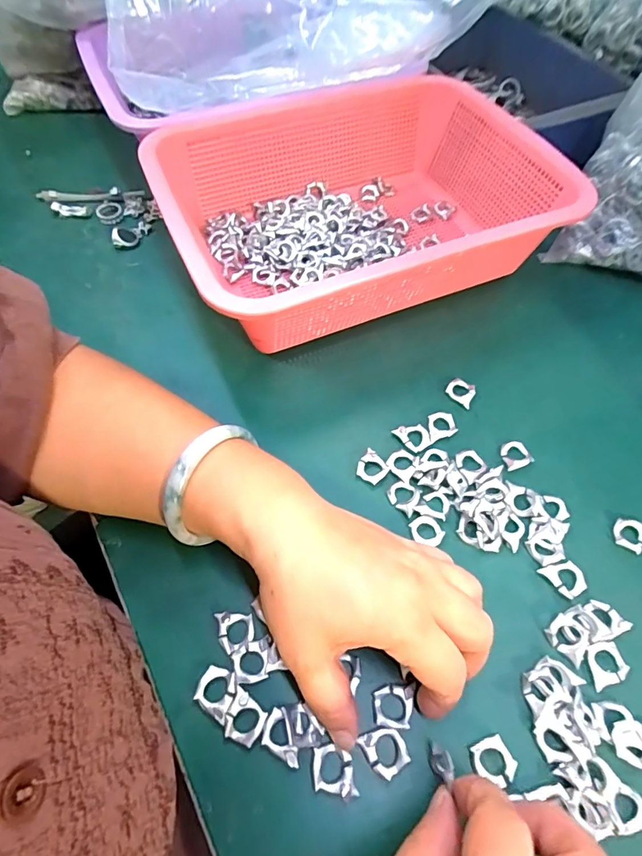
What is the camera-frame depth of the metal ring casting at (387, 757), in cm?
22.4
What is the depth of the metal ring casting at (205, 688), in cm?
23.4
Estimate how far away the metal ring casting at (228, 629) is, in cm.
24.9
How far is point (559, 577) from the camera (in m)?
0.264
